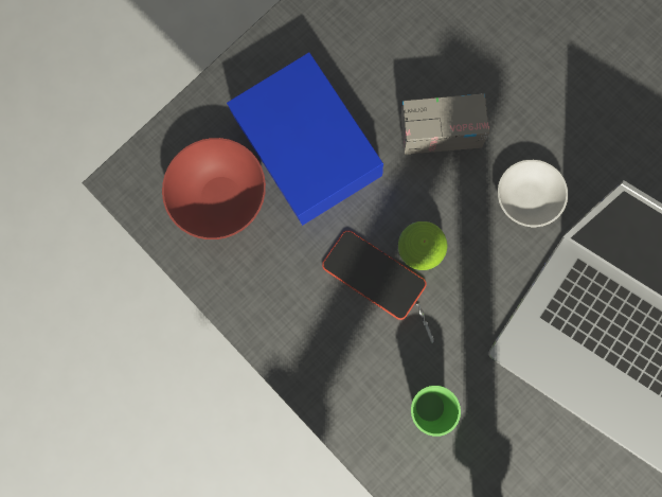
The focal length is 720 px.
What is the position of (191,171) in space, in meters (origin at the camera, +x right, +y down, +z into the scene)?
(-0.228, -0.126, 1.167)

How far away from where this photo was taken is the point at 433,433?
1.005m

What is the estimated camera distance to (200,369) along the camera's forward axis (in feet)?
6.146

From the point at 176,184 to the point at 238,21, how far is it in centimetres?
102.6

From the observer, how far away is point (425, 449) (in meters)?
1.098

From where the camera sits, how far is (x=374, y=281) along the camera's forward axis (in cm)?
113.5

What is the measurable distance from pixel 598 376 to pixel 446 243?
30.5 centimetres

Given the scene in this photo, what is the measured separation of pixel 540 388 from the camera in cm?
109.2

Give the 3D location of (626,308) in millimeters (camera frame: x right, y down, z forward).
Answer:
(452, 92, 1104)

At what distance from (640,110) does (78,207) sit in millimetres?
1436

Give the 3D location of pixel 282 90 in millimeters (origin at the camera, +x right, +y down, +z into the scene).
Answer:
(-77, -247, 1125)

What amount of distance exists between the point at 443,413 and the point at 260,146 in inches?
19.55

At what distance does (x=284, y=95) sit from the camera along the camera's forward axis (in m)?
1.123

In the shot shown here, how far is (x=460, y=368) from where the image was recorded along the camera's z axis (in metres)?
1.115

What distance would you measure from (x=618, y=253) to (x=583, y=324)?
0.120m

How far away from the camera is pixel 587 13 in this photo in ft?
3.930

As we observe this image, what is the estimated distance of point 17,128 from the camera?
200.7 cm
